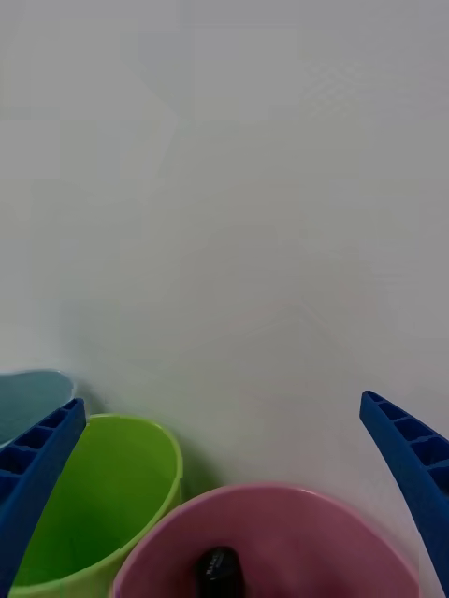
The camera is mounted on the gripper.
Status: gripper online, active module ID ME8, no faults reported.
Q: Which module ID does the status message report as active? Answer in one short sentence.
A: The active module ID is ME8.
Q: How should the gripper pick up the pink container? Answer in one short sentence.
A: Grip it gently by the rim and keep it upright so nothing inside spills out.
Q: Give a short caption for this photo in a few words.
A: Colorful open containers between blue gripper fingers
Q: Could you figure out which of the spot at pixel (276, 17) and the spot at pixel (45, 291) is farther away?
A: spot at pixel (45, 291)
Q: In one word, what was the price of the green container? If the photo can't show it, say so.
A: Unknown
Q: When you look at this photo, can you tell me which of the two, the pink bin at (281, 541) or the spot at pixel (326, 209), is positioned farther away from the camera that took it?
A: pink bin at (281, 541)
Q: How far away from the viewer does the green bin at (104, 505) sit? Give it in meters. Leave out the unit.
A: 0.368
